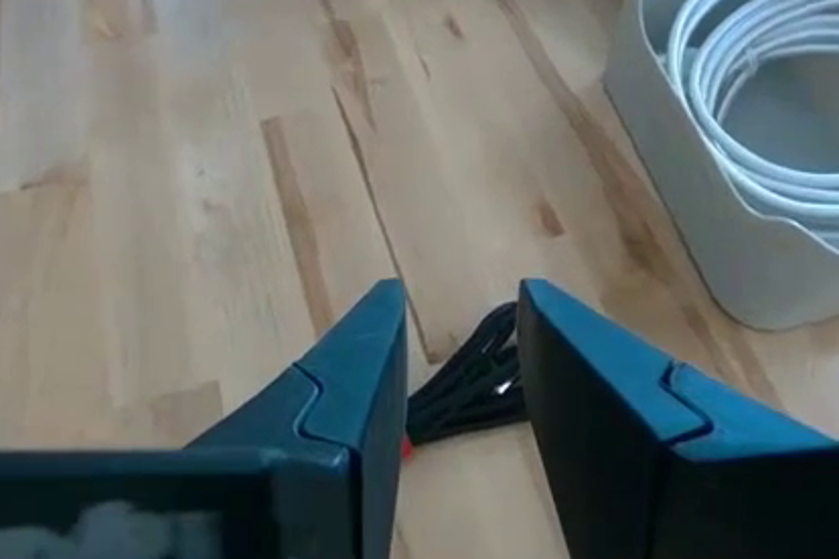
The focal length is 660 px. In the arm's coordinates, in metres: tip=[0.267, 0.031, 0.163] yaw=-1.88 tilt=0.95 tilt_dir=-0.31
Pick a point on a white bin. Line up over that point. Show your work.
White bin: pixel (825, 116)
Spot straight below the gripper: (438, 504)
Gap right in the picture ≈ 0.225 m
Gap up in the picture ≈ 0.205 m
Picture right, in the arm's axes = (cos(yaw), sin(yaw)) = (cos(-1.88), sin(-1.88)) = (-0.304, -0.953)
Picture up, in the arm's axes = (-sin(yaw), cos(yaw)) = (0.953, -0.304)
Move = gap right · picture right + gap up · picture up = 0.225 · (-0.304, -0.953) + 0.205 · (0.953, -0.304) = (0.127, -0.277) m
Target = tip + move = (0.267, 0.031) + (0.127, -0.277) = (0.394, -0.246) m
Distance to move = √(0.127² + (-0.277)²) = 0.305 m
Lined up before the move (within 0.02 m)? 0.305 ≥ 0.02, so no
